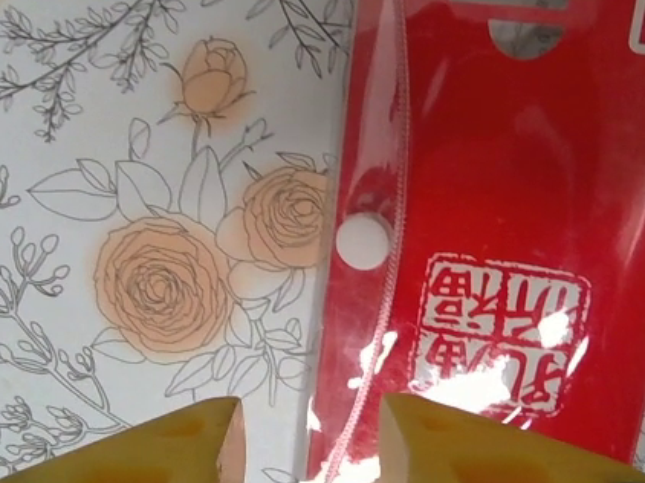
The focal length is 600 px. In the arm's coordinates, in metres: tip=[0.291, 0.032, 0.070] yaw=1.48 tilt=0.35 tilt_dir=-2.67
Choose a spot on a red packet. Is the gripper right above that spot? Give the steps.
Red packet: at (544, 136)
Spot straight below the gripper: (350, 313)
Offset right in the image ≈ 0.043 m
Offset up in the image ≈ 0.042 m
Image right, in the arm's axes = (cos(yaw), sin(yaw)) = (cos(1.48), sin(1.48)) = (0.091, 0.996)
Image up, in the arm's axes = (-sin(yaw), cos(yaw)) = (-0.996, 0.091)
Move = offset right × image right + offset up × image up = 0.043 × (0.091, 0.996) + 0.042 × (-0.996, 0.091) = (-0.038, 0.047) m
New position = tip + move = (0.291, 0.032) + (-0.038, 0.047) = (0.253, 0.079) m
Distance to move = √((-0.038)² + 0.047²) = 0.060 m
Lined up (within 0.02 m)? 0.060 ≥ 0.02, so no
